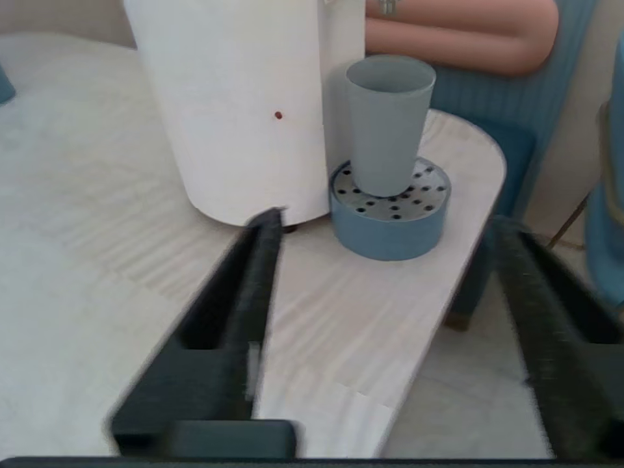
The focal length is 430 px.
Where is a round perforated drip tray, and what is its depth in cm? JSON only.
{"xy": [407, 207], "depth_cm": 41.5}
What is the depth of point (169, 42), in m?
0.345
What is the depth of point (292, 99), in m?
0.370
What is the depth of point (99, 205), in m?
0.514
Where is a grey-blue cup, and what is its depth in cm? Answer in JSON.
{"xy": [389, 78], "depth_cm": 40.7}
